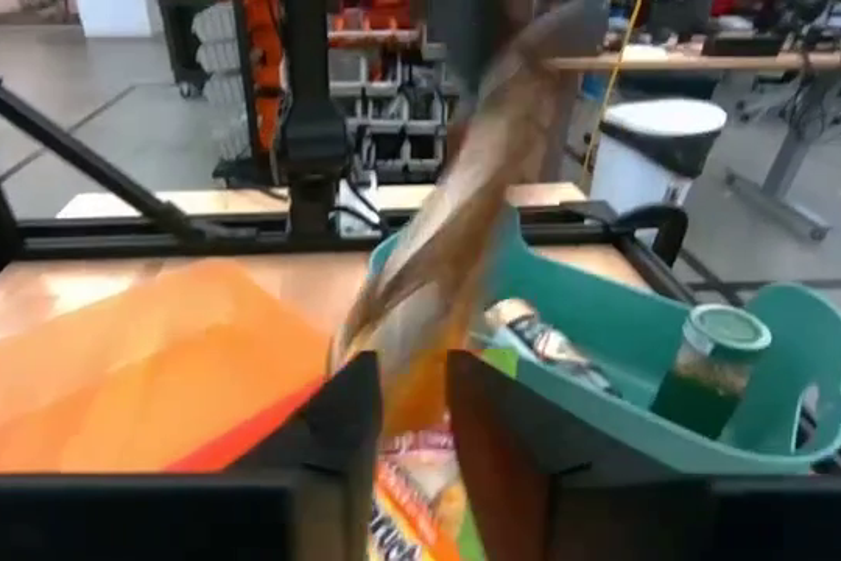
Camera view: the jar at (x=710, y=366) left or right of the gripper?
Right.
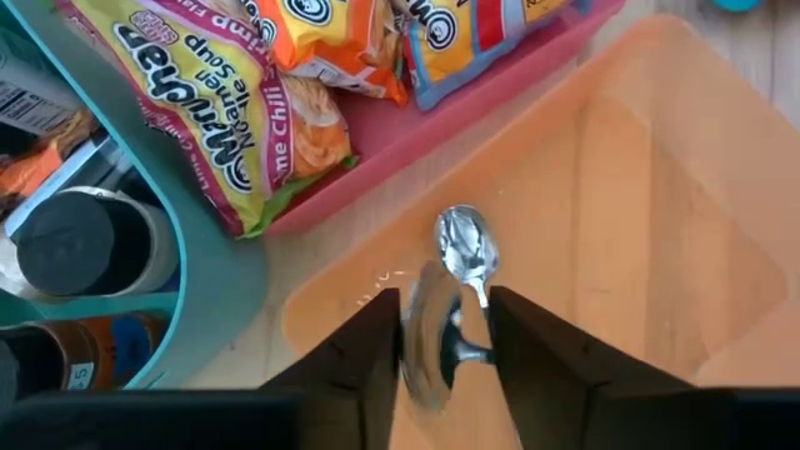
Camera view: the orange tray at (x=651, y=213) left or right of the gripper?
Right.
